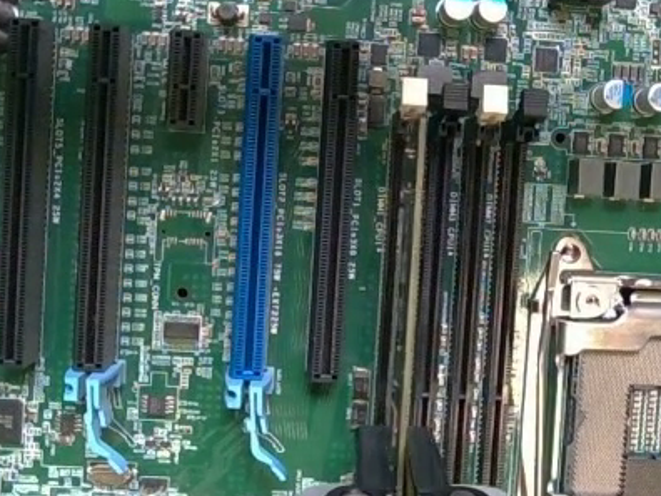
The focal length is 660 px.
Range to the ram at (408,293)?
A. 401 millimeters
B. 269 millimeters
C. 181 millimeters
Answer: C.
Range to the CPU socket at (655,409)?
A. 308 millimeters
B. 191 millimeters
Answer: B.
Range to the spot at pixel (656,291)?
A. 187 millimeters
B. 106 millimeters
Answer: A.
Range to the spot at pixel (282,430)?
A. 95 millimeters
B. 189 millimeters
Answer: B.
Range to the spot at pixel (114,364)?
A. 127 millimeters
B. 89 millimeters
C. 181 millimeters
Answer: C.
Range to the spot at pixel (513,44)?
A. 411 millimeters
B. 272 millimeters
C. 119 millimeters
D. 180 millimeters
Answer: D.
